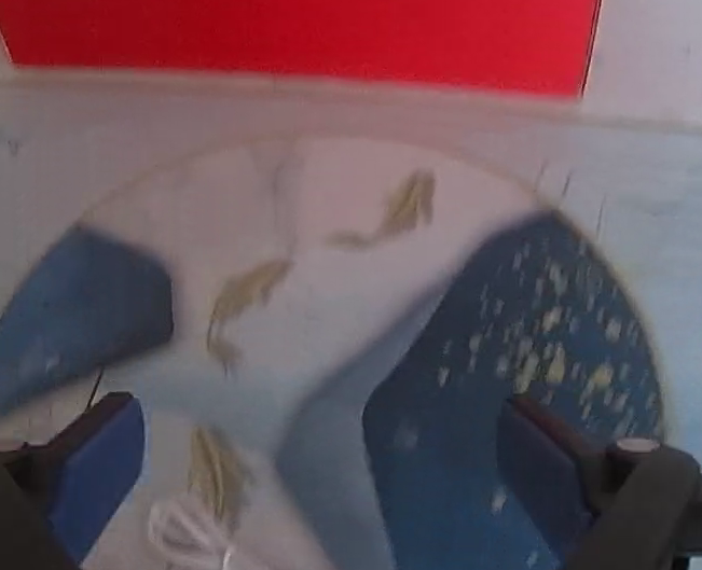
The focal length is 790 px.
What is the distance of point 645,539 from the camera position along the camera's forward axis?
0.075 metres

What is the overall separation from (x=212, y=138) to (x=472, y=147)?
0.111 meters

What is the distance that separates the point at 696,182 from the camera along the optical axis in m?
0.314

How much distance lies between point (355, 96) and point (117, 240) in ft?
0.401

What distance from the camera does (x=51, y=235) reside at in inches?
12.29

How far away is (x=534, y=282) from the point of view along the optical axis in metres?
0.290

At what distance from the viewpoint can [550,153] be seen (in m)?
0.326

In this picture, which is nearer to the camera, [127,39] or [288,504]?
[288,504]

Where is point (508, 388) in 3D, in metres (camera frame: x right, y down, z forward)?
(0.053, 0.035, 0.267)

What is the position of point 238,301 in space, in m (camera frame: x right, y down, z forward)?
(-0.041, 0.006, 0.291)

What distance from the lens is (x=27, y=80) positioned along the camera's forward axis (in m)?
0.369

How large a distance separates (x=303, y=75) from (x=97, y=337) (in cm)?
15.2

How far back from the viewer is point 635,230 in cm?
30.2

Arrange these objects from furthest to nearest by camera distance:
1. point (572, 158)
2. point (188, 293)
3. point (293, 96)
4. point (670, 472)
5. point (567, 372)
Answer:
1. point (293, 96)
2. point (572, 158)
3. point (188, 293)
4. point (567, 372)
5. point (670, 472)

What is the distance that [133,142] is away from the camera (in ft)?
1.115

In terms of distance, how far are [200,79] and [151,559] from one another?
0.221 metres

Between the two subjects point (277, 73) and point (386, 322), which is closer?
point (386, 322)

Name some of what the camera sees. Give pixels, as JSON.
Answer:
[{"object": "white cable", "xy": [222, 562]}]
